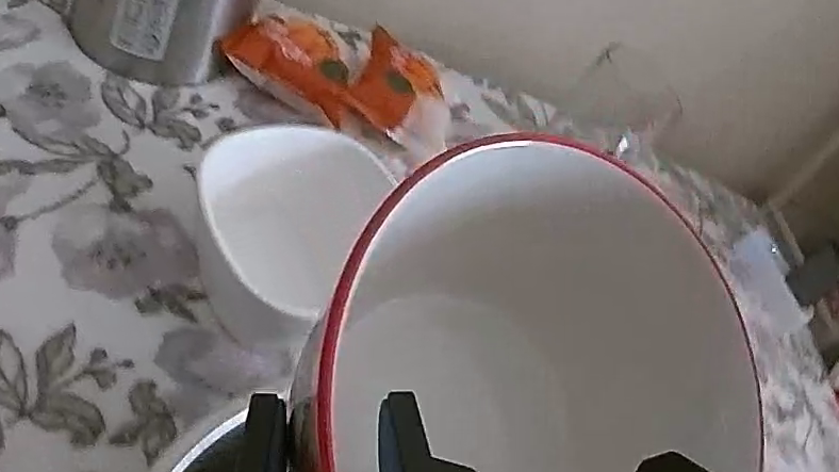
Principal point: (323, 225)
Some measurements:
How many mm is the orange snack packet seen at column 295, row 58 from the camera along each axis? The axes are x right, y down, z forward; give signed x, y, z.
[-20, -122, 418]

